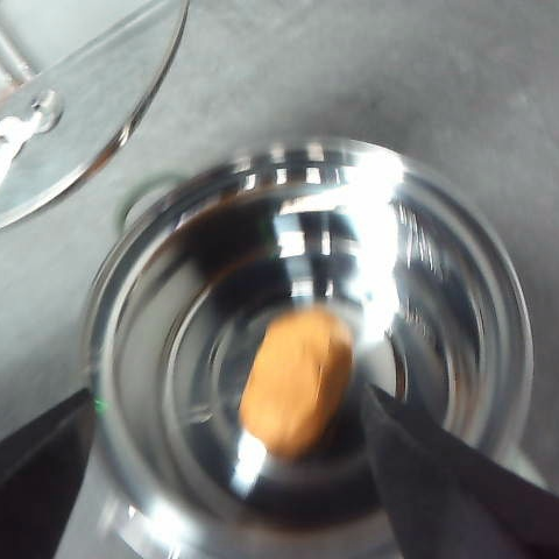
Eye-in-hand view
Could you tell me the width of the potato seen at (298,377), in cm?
My estimate is 5.8 cm.
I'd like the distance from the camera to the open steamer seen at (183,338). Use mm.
About 385 mm.
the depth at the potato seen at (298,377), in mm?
Its depth is about 296 mm.
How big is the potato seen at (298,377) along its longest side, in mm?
About 91 mm.
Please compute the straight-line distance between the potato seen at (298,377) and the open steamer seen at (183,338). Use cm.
The distance is about 11.6 cm.
